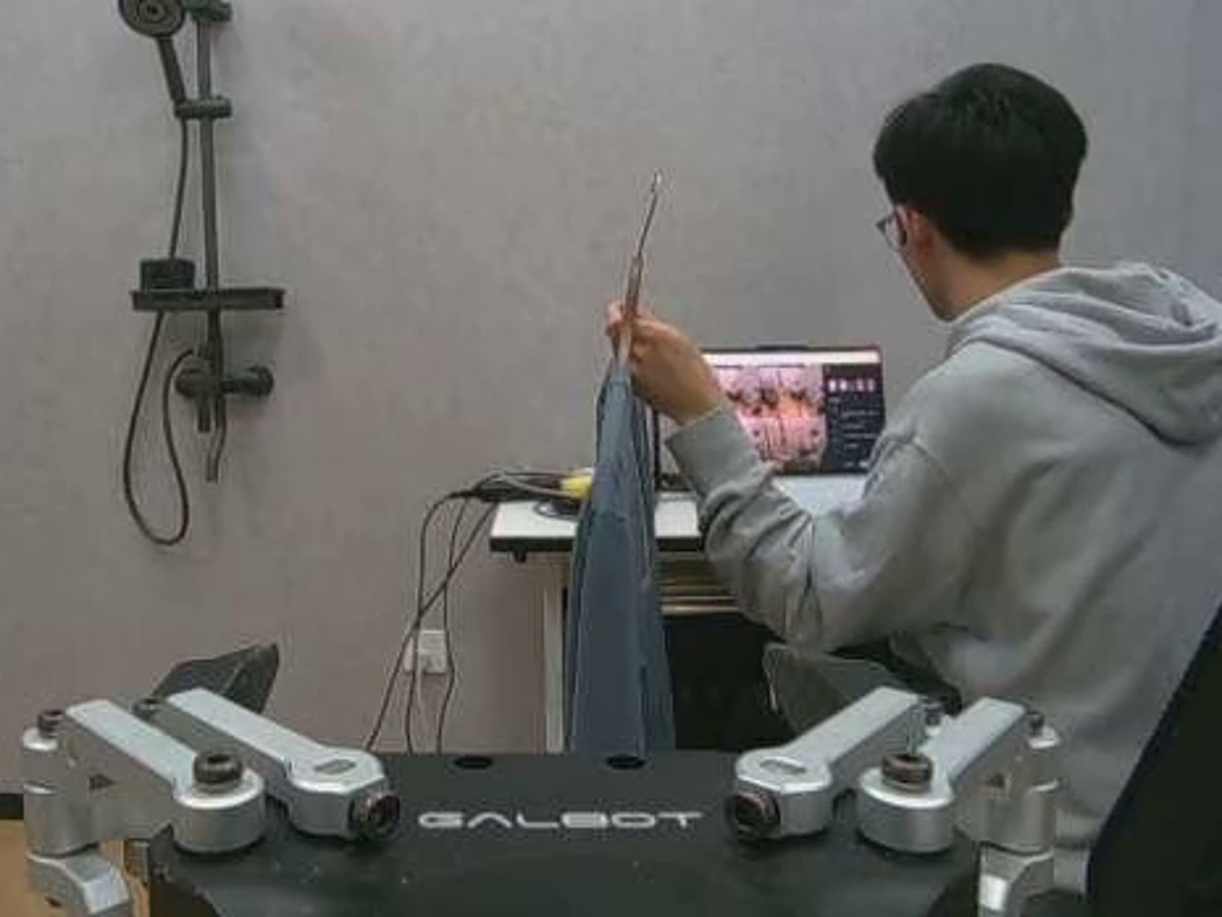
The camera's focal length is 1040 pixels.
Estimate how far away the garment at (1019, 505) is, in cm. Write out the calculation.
Real size ~ 44.7 cm
Endpoints: (894, 646), (1206, 295)
Size in the image = sqrt((1206 - 894)**2 + (646 - 295)**2) = 470 px
Distance = focal length * real size / size in the image = 1040 * 44.7 / 470 = 98.9 cm
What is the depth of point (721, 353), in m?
1.792
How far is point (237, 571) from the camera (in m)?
2.122
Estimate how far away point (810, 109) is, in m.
1.924
